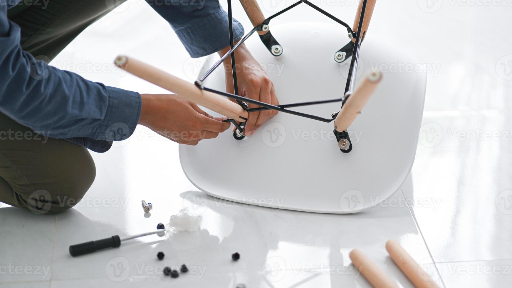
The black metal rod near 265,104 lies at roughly 41.3 in from the camera.
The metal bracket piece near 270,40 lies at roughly 48.9 in from the camera.
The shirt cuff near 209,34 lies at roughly 49.1 in from the camera.
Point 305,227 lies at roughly 45.7 in from the camera.
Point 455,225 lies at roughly 46.7 in from the camera.
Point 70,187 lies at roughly 47.5 in from the camera.
